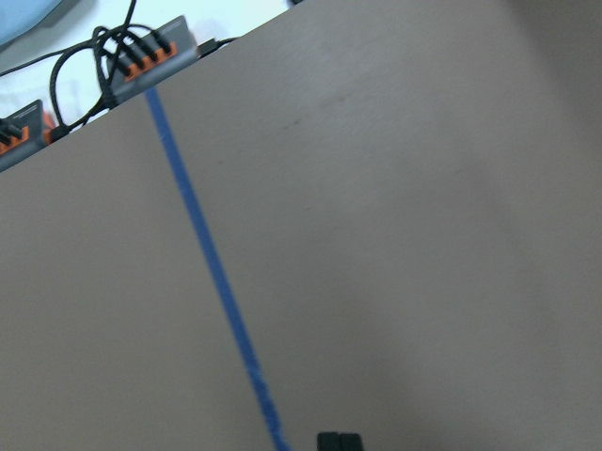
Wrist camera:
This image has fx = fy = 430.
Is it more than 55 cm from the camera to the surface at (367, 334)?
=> Nope
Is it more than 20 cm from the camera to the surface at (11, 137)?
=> Yep
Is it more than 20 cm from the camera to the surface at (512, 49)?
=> Yep
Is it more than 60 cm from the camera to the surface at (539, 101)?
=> Nope
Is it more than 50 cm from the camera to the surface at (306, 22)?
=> Nope
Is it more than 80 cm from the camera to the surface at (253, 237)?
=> Nope
